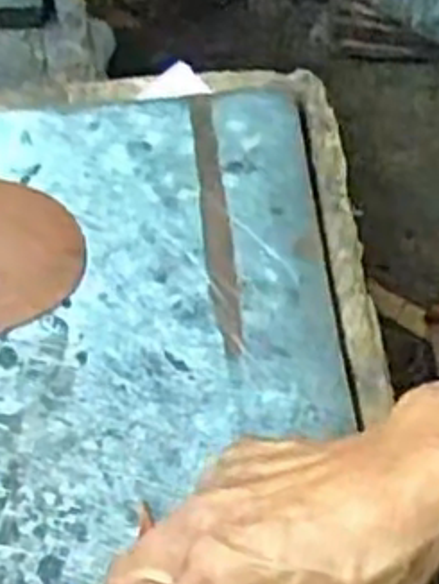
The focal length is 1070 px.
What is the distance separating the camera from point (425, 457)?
35.3cm

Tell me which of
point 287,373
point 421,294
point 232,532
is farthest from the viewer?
point 421,294

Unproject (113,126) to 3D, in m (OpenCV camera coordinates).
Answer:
(-0.051, -0.079, 0.524)

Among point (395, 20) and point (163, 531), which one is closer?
point (163, 531)

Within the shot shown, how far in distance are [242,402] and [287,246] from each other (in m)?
0.081

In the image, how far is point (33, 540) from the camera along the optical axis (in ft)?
1.387

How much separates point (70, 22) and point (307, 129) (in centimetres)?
15.9

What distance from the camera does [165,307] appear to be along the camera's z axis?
0.479m

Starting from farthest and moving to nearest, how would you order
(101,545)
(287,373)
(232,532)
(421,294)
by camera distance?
(421,294)
(287,373)
(101,545)
(232,532)

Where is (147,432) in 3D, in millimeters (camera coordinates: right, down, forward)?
(-30, 60, 450)

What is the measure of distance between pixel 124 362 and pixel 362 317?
112 millimetres

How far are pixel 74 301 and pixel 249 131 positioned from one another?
0.122 m

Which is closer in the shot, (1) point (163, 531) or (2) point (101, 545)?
(1) point (163, 531)

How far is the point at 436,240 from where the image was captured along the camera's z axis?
1665 millimetres

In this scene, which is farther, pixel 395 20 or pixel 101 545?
pixel 395 20

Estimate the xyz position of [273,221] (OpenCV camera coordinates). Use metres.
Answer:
(0.025, -0.032, 0.505)

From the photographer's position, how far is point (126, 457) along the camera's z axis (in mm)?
444

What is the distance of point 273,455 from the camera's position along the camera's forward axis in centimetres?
38.5

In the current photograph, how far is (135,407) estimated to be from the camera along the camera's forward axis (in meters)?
0.455

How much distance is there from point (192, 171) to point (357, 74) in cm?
131.1

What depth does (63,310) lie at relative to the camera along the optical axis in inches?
18.75

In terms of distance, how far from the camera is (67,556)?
1.379 ft

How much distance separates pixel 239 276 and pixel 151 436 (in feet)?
0.291
